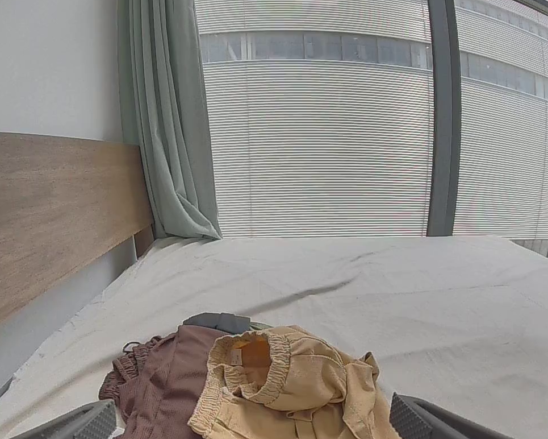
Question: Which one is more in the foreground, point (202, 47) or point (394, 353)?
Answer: Point (394, 353)

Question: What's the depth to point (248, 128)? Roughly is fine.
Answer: 146 cm

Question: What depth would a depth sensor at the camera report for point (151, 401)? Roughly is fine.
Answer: 34 cm

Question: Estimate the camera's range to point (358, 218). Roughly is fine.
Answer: 160 cm

